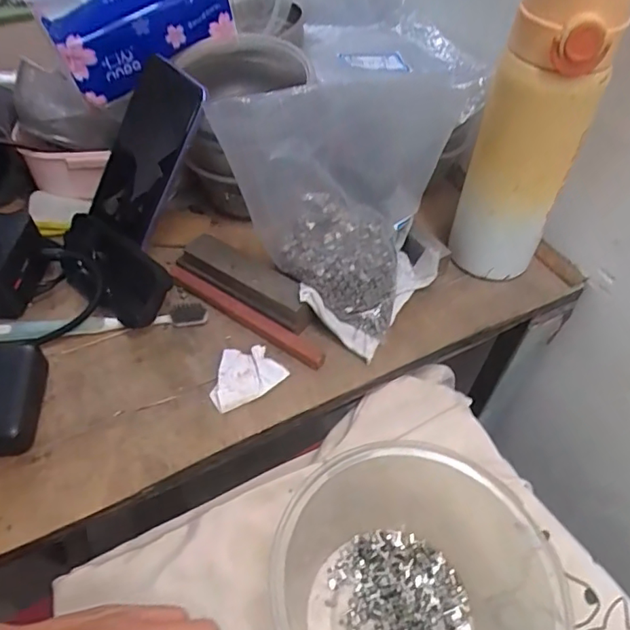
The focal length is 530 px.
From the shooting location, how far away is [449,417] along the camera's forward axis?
397 mm

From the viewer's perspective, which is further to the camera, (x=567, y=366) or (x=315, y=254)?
(x=567, y=366)

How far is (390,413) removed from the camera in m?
0.393

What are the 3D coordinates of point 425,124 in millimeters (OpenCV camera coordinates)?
(81, -139, 388)

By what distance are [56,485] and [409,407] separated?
0.799 feet

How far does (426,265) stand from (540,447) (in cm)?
25.1

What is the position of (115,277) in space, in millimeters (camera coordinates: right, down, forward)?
(-158, -30, 420)

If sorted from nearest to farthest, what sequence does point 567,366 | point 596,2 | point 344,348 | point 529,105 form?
point 596,2, point 529,105, point 344,348, point 567,366

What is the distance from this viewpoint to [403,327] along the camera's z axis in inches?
16.25

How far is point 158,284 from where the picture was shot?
385mm

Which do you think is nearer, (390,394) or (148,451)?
(148,451)

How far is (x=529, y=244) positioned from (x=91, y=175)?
37.3cm

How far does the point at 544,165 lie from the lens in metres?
0.366

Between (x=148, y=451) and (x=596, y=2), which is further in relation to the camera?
(x=148, y=451)

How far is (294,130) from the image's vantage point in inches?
13.66

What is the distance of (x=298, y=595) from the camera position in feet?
1.051

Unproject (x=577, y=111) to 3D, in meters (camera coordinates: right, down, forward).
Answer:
(0.164, -0.127, 0.332)

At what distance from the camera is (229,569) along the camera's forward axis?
1.044ft

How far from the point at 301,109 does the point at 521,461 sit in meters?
0.418

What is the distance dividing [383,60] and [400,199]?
15.6 cm

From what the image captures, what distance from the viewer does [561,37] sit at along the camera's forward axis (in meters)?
0.298

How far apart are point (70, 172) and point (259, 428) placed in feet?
0.936

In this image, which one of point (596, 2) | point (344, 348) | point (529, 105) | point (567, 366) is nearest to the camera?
point (596, 2)
